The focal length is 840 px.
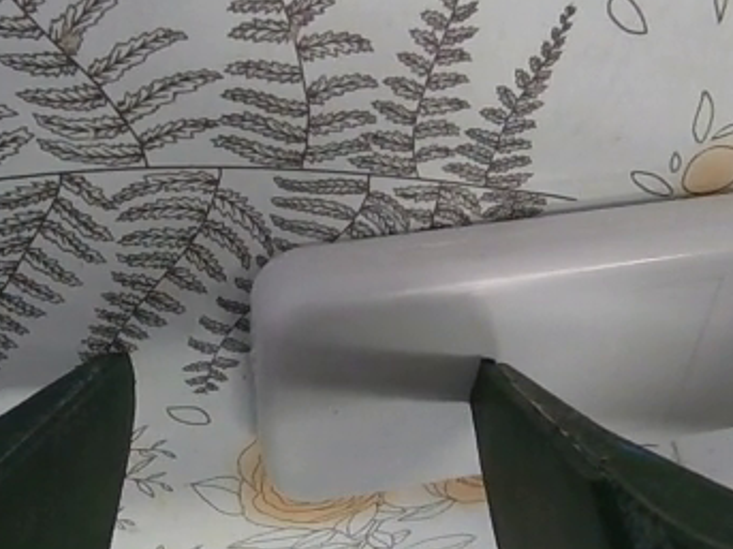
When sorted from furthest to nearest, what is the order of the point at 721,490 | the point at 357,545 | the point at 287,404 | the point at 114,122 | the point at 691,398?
the point at 357,545 → the point at 691,398 → the point at 287,404 → the point at 114,122 → the point at 721,490

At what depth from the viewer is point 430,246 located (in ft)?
0.473

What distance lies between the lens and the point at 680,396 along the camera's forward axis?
0.172 meters

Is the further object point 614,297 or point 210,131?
point 614,297

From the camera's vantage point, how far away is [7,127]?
0.118 m

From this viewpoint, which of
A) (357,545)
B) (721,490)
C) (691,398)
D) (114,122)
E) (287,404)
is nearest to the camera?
(721,490)

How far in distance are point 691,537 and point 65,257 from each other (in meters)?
0.101

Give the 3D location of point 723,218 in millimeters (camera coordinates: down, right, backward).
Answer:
(-10, 63, -152)

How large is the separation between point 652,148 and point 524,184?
25 mm

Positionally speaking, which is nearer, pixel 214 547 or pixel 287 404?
pixel 287 404

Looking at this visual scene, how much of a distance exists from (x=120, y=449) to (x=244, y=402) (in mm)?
30

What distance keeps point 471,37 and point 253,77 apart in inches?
1.35

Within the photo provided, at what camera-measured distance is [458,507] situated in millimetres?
206

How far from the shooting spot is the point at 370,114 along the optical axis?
133 mm

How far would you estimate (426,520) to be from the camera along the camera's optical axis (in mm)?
205

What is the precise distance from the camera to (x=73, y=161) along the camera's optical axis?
0.406ft

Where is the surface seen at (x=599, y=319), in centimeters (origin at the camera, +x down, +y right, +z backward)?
(0.8, 4.1, -15.1)

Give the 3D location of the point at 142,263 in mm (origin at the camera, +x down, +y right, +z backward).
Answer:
(-2, -38, -138)

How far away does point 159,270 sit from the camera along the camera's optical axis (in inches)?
5.51

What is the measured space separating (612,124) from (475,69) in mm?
30

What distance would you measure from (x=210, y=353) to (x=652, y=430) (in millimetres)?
92

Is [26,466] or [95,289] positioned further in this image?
[95,289]

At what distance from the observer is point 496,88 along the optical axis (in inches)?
5.41
